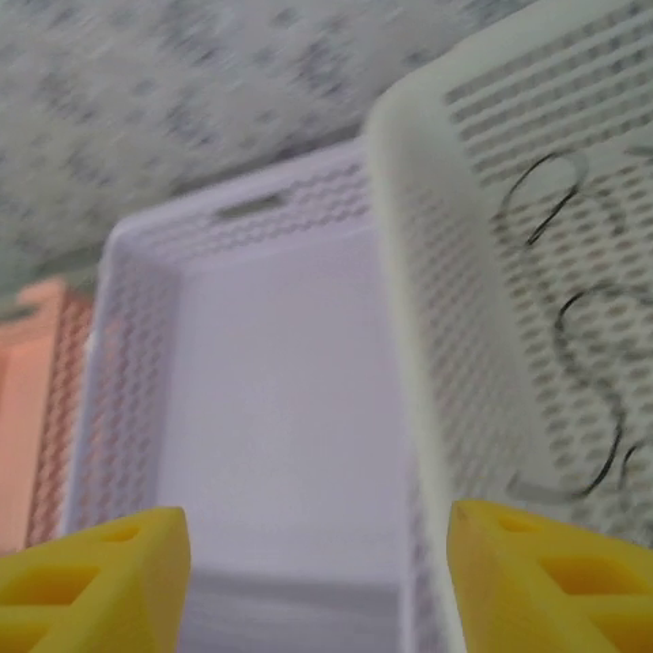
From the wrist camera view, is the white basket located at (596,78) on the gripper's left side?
No
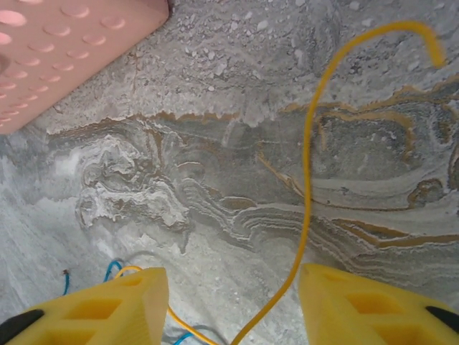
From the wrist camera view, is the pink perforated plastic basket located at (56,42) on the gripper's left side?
Yes
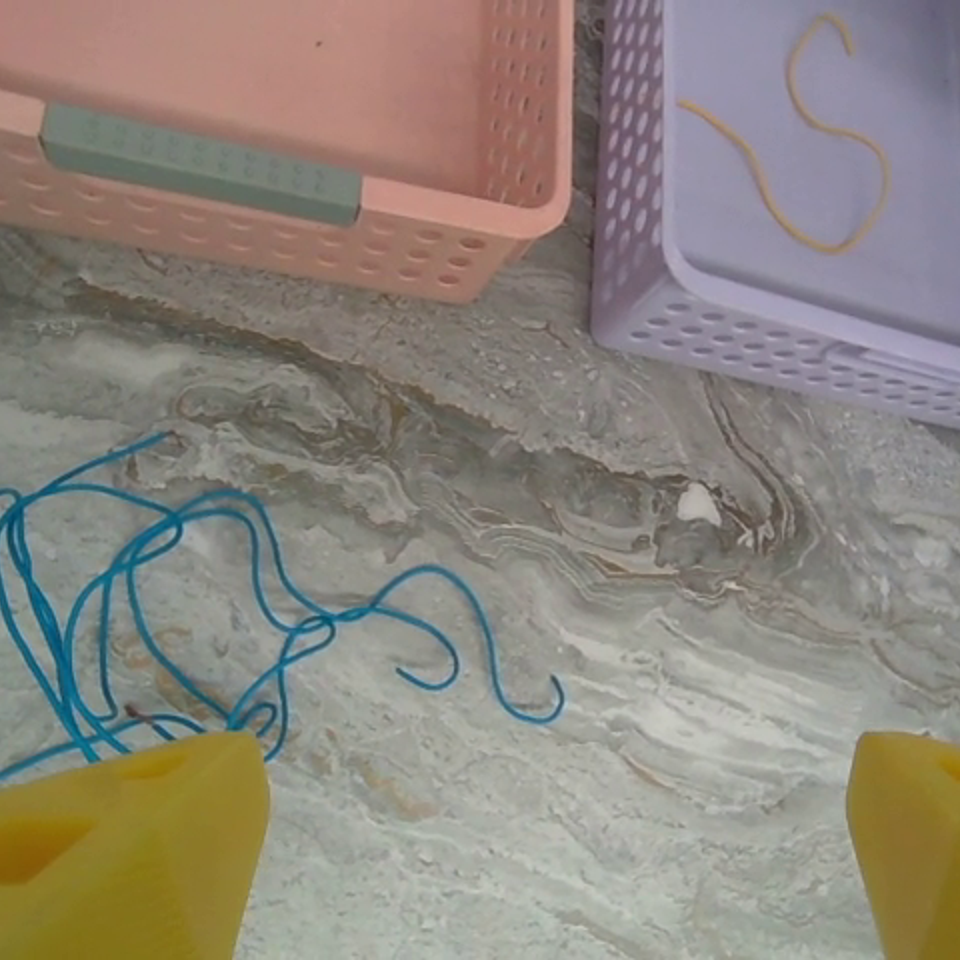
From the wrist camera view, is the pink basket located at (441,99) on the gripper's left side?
Yes
